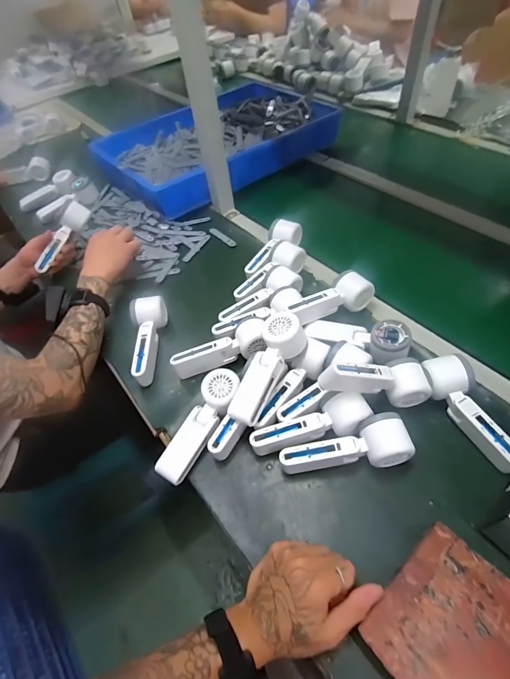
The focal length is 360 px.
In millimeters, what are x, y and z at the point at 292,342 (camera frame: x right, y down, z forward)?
(52, 4, 501)

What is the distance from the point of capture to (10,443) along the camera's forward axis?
2.180ft

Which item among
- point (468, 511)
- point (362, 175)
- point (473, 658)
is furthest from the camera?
point (362, 175)

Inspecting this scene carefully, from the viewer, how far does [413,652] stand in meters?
0.329

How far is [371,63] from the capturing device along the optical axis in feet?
4.072

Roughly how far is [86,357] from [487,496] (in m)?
0.584

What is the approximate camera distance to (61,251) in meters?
0.726

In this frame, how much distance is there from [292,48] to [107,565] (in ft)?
5.887

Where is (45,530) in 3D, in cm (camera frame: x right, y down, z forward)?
(-54.4, 49.6, 92.7)

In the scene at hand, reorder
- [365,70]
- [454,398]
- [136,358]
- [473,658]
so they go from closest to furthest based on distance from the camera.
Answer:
1. [473,658]
2. [454,398]
3. [136,358]
4. [365,70]

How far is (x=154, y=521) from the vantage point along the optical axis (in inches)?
41.36

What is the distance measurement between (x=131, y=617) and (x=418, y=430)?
0.961 meters

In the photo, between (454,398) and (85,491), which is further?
(85,491)

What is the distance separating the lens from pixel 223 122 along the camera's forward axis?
3.079ft

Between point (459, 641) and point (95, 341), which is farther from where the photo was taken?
point (95, 341)

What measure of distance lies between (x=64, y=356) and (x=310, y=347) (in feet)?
1.211

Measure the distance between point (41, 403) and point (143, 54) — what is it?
175.8cm

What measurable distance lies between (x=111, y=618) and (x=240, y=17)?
251.3cm

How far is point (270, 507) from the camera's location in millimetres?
448

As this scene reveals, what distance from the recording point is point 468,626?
0.337 meters

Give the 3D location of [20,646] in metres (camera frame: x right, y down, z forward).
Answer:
(-0.483, 0.631, 0.735)

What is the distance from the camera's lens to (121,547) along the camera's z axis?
1.010 m

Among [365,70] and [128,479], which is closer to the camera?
[128,479]
